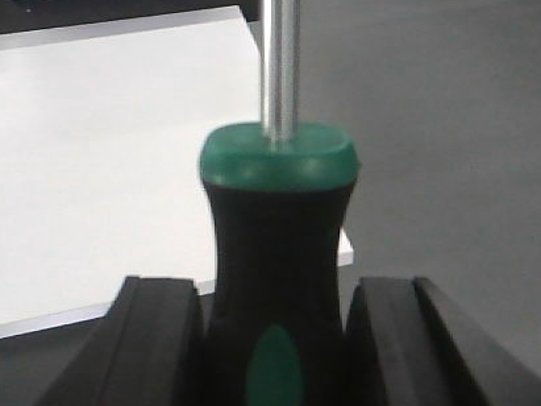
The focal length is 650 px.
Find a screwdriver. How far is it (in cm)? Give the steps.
Location: (277, 175)
Edge pixels: (200, 172), (357, 172)
Size in the image = 357 - 200 = 157 px
Actual size: about 2.5 cm
Distance from the camera = focal length * actual size / size in the image = 650 * 2.5 / 157 = 10.4 cm
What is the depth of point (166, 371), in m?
0.087
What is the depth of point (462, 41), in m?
2.652
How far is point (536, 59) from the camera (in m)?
2.521
